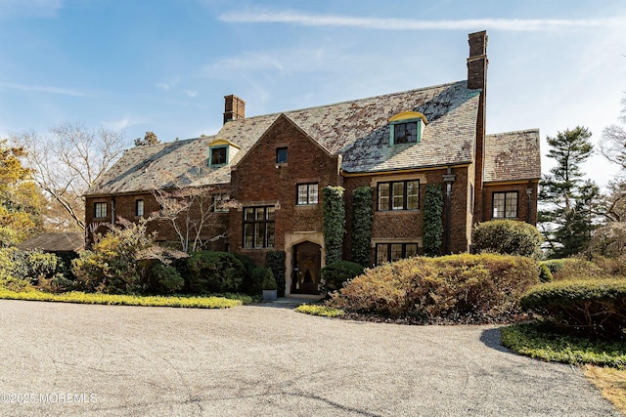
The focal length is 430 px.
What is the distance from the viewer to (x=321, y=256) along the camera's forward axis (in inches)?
750

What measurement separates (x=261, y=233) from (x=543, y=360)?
14629 mm

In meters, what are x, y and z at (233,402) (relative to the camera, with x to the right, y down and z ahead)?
(-1.00, 2.45, 5.41)

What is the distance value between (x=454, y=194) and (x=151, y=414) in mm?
14851

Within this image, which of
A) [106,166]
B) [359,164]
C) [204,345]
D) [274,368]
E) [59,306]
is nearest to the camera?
[274,368]

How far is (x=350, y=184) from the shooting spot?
1953 cm

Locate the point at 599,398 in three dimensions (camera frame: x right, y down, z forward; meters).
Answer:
(3.76, 2.50, 5.63)

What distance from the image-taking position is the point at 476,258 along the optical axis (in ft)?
42.7

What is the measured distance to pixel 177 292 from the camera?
1867cm

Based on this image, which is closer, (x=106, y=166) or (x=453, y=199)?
(x=453, y=199)

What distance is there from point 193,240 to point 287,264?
6632 millimetres

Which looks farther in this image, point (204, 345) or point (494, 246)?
point (494, 246)

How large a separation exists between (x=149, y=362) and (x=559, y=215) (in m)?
36.9

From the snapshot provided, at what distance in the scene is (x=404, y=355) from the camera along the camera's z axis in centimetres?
786

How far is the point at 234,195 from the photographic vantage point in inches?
834

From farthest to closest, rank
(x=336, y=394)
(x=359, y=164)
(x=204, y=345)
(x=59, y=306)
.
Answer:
(x=359, y=164) → (x=59, y=306) → (x=204, y=345) → (x=336, y=394)

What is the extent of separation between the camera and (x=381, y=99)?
23.2 m

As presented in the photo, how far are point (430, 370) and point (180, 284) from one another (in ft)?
43.6

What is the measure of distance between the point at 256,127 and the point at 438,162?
1291 cm

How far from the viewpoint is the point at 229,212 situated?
72.4 ft

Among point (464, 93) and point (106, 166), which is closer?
point (464, 93)

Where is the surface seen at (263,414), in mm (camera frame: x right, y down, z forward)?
(-580, 2425, 5039)

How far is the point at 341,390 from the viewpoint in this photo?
5895mm
